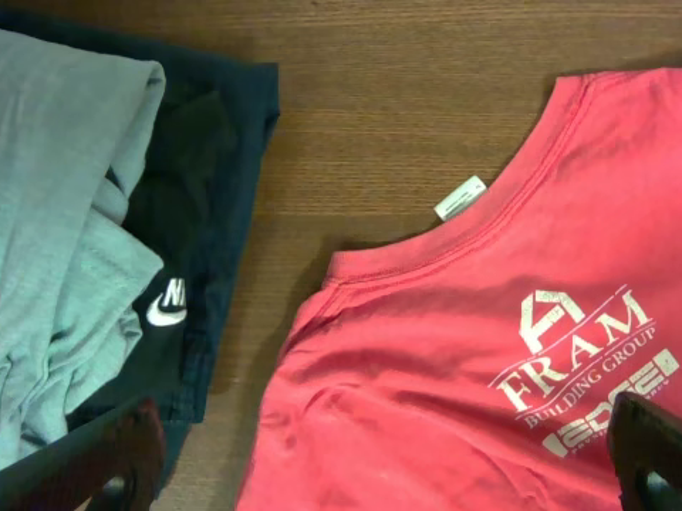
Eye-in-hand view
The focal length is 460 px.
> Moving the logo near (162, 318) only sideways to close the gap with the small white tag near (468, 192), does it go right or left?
right
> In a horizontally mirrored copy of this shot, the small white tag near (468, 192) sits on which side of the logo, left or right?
left
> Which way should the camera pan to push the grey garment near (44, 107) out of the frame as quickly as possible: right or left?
right
